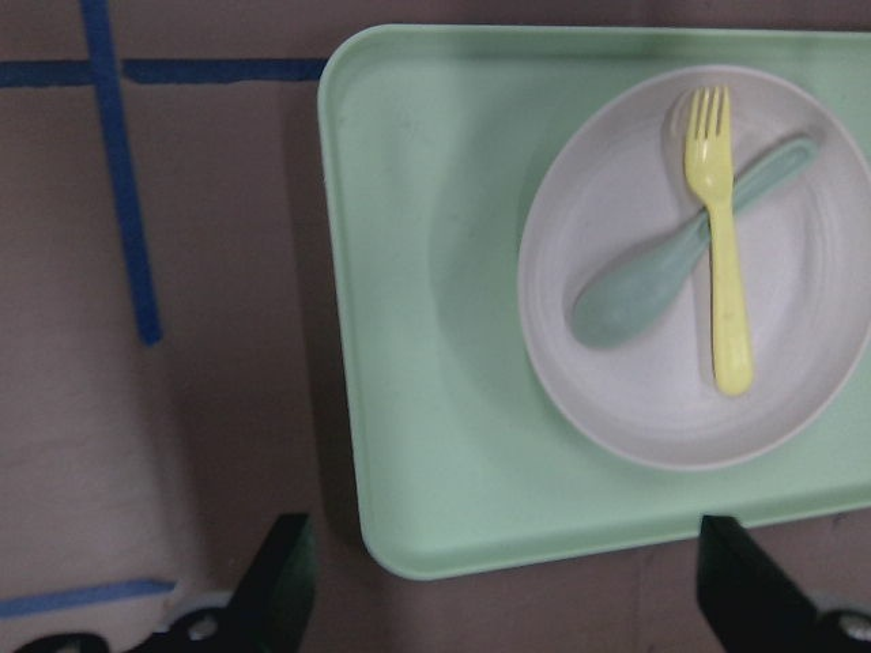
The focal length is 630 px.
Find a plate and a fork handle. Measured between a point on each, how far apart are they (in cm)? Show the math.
Plate: at (643, 397), depth ≈ 34.2 cm
Fork handle: at (730, 332), depth ≈ 33.3 cm
Offset across the image ≈ 5.6 cm
Depth offset = 34.2 - 33.3 = 0.9 cm
Total distance = sqrt(offset across the image^2 + depth offset^2) = sqrt(5.6^2 + 0.9^2) = 5.7 cm
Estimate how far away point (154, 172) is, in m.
0.29
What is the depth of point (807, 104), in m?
0.31
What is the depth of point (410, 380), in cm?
32.2
